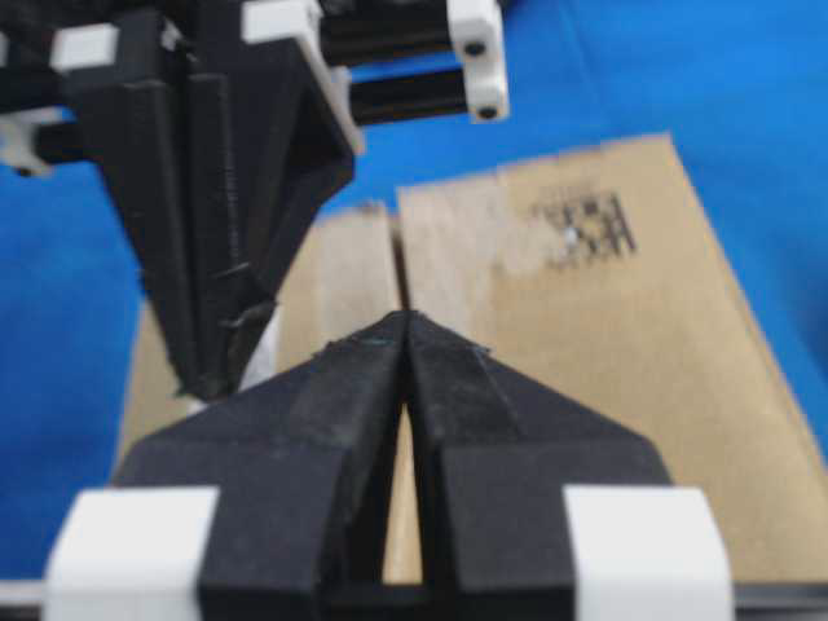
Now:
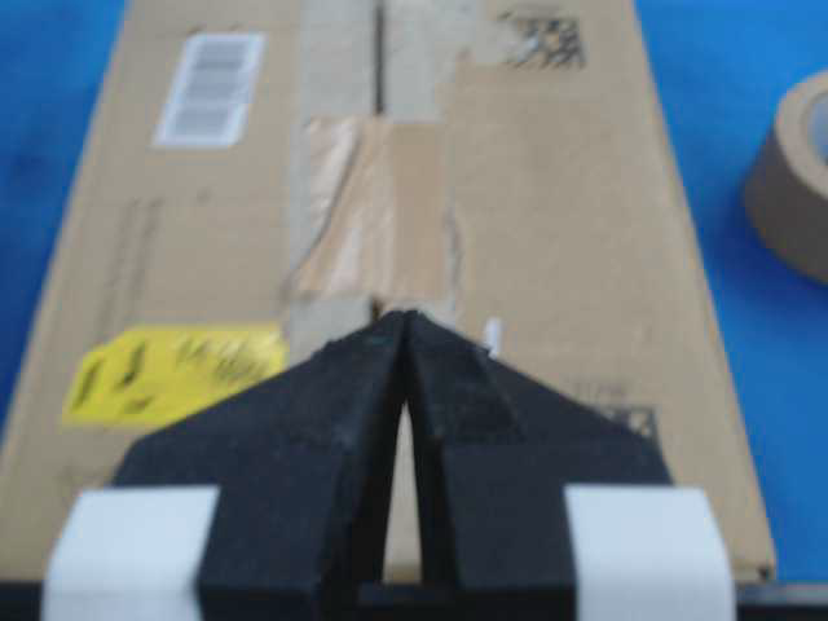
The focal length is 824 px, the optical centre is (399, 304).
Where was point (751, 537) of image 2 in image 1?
out of view
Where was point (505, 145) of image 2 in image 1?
[561, 375]
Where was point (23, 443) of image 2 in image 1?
out of view
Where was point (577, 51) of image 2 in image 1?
[624, 232]
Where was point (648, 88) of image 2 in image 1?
[716, 260]
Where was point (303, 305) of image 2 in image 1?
out of view
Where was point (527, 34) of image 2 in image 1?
[563, 225]
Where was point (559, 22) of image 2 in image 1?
[597, 202]
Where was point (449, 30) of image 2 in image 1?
[475, 241]
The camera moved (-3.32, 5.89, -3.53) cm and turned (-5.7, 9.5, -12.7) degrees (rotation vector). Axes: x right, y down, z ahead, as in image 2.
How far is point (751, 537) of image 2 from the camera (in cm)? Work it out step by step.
In image 1: out of view, so can't triangulate
Estimated depth ≈ 21.5 cm
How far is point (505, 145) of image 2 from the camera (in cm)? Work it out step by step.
In image 1: (561, 375)
Lens distortion: small
Without the rotation = (561, 375) rotated by (5.7, -9.5, 12.7) degrees = (413, 311)
Parallax in y = 311 - 145 = 166 px
Pixels from centre = 311 - 304 = 7 px
Depth = (focal length × move down - pixels from centre × move ahead) / parallax = (824 × 5.89 - 7 × (-3.53)) / 166 = (4853.36 - (-24.71)) / 166 = 4878.07 / 166 = 29.4 cm
